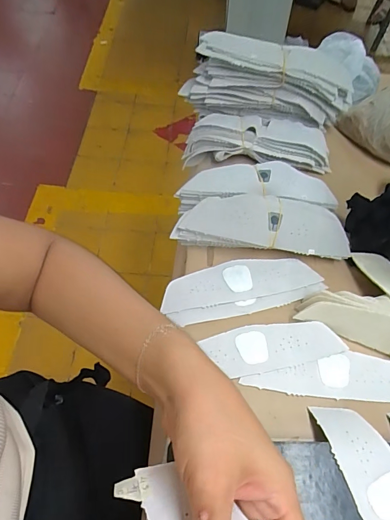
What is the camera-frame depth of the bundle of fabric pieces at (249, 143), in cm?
54.0
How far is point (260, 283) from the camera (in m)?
0.444
